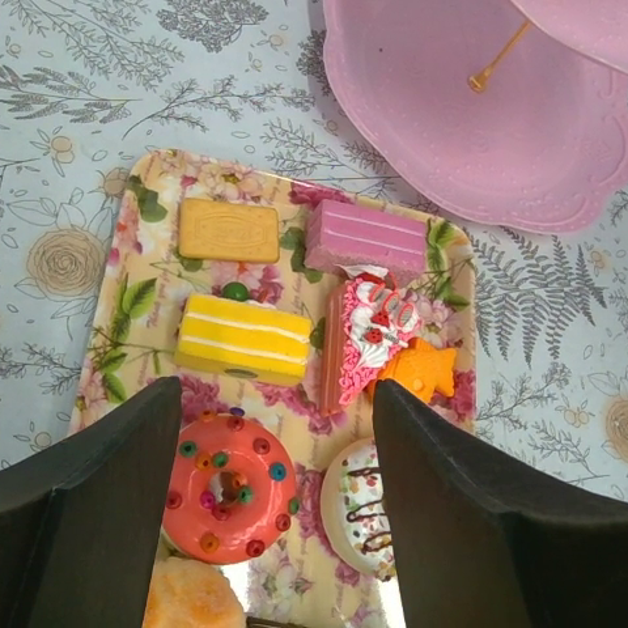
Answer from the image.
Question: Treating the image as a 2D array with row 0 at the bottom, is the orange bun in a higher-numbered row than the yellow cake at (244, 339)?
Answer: no

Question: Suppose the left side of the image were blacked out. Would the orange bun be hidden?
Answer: yes

